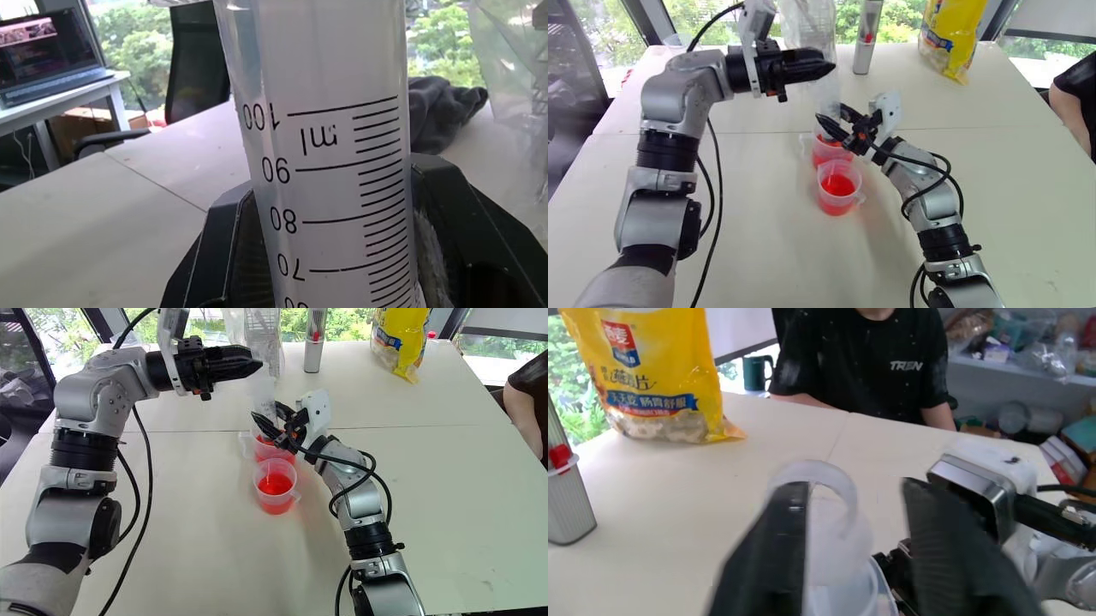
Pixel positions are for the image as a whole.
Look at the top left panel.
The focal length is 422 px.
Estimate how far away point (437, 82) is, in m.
0.476
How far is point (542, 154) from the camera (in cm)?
29.2
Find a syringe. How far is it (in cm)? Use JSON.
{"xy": [326, 151], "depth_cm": 7.5}
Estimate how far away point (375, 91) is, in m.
0.075
